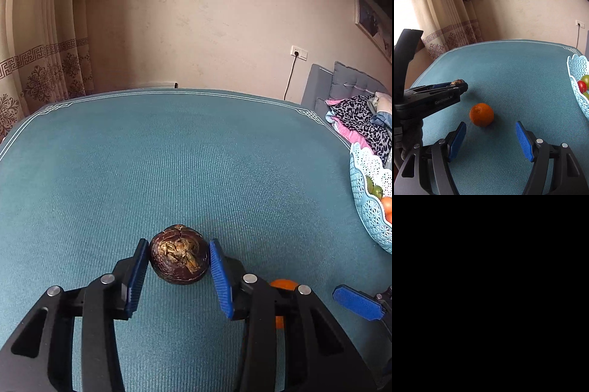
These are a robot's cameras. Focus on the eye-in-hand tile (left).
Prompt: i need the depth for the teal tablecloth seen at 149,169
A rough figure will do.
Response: Approx. 20 centimetres

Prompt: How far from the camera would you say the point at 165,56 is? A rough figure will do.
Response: Approx. 96 centimetres

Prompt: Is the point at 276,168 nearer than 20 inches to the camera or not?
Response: Yes

